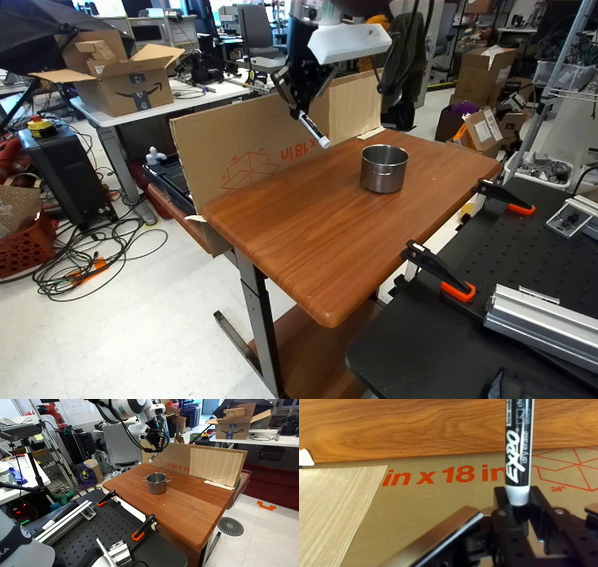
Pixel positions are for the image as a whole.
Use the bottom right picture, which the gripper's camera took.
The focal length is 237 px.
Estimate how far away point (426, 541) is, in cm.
10.3
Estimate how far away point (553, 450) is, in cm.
29.8
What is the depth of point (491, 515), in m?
0.13
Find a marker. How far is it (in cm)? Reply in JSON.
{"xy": [519, 434], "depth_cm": 13.8}
